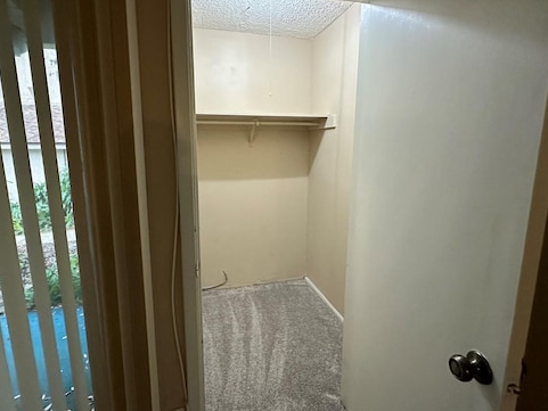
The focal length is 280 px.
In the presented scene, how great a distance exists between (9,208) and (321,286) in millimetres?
2293

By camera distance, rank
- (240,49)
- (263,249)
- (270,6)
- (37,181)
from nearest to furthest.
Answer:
1. (37,181)
2. (270,6)
3. (240,49)
4. (263,249)

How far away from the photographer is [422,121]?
2.70 ft

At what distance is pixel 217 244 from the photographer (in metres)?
2.67

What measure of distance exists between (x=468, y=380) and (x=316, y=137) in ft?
7.06

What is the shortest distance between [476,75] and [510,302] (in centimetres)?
48

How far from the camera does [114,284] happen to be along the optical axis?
1.00m

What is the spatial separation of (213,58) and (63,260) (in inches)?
78.9

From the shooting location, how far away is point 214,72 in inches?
92.9

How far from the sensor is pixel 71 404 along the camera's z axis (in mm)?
1074

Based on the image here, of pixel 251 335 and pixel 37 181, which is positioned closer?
pixel 37 181

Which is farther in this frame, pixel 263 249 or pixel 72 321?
pixel 263 249

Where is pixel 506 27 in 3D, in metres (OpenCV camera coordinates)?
(0.46, -0.35, 0.57)

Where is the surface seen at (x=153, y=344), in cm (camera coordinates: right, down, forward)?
(-47, 53, 111)

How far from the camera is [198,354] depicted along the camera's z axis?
3.87ft

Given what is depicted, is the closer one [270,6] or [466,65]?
[466,65]

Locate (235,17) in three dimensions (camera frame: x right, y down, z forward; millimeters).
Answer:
(-291, -1392, 2033)

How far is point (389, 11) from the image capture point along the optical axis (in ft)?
3.12

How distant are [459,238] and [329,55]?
200 centimetres

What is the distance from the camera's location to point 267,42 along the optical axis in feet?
7.89

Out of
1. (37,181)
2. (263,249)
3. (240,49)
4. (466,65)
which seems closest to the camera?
(466,65)

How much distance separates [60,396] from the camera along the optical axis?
1.02 metres

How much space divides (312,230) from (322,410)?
1496 millimetres
